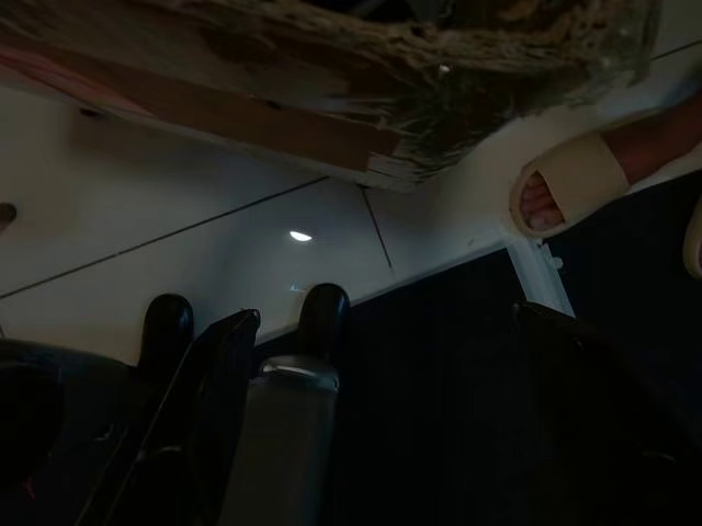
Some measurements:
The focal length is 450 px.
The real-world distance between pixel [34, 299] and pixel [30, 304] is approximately 0.8 cm.
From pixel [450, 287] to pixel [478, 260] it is 5.6 cm.
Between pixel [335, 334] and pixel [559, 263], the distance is 32.4 cm.
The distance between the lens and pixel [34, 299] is 61.4 cm.
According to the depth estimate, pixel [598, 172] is 58.1 cm from the camera.
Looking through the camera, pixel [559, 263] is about 61.3 cm away.
